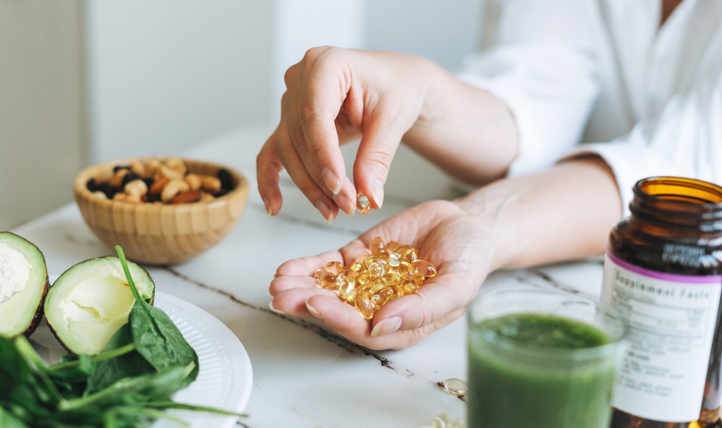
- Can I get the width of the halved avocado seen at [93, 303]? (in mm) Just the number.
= 69
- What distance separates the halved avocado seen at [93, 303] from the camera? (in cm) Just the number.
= 68.4
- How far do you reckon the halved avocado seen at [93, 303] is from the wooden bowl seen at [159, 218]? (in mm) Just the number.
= 140
